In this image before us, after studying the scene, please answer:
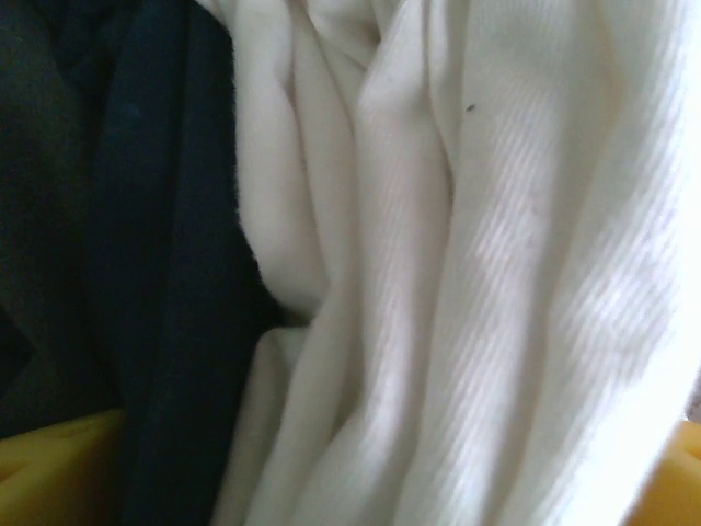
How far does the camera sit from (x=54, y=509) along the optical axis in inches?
2.62

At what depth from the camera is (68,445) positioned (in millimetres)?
74

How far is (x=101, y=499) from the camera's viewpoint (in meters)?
0.08

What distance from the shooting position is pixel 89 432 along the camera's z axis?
3.11 inches

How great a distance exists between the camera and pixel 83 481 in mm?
74
